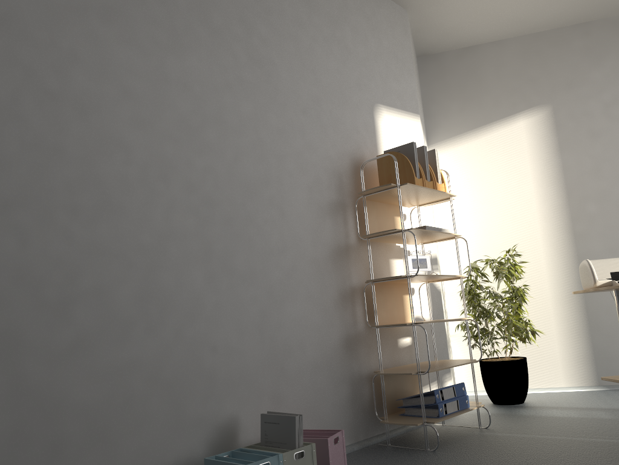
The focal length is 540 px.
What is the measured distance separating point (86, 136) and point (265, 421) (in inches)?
53.4

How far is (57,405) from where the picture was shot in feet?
5.94

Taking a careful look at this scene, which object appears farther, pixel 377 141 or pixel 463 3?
pixel 463 3

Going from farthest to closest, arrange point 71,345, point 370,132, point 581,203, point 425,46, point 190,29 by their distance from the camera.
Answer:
point 425,46
point 581,203
point 370,132
point 190,29
point 71,345

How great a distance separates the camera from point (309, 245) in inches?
113

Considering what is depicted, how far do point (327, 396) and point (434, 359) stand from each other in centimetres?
89

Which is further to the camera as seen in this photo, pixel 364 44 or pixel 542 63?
pixel 542 63

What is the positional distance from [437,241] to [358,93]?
108cm

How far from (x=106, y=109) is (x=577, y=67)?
13.0 feet

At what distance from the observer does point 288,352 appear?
2.62 meters

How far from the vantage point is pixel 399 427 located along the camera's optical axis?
316cm

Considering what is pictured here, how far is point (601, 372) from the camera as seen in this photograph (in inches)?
163

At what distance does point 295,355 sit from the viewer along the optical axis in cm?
265

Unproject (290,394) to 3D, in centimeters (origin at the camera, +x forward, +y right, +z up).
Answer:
(258, -9, -78)

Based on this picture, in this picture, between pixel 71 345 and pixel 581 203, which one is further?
pixel 581 203

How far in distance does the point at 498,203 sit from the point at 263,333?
2.79 meters

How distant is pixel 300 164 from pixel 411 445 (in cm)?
161

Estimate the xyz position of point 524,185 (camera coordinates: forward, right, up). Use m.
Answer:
(4.49, 1.80, 0.39)

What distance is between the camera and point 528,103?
4570mm

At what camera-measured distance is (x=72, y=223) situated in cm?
195

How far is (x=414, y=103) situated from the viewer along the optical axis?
3.98 metres

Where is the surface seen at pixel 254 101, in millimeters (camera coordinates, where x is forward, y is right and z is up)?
(2749, -284, 671)

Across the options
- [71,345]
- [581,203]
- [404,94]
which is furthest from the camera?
[581,203]
